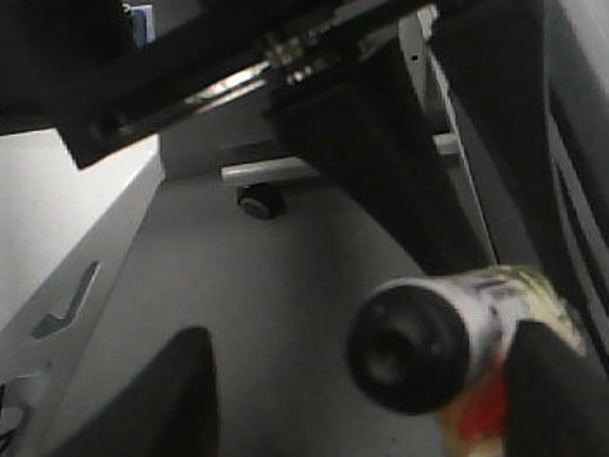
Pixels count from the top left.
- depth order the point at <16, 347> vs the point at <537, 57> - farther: The point at <16, 347>
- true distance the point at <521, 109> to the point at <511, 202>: 0.021 m
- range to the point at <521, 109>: 0.171 m
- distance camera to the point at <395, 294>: 0.112 m
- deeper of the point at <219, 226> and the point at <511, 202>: The point at <219, 226>
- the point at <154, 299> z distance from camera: 1.470 m
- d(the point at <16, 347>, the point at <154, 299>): 1.024 m
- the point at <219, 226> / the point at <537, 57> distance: 1.308 m
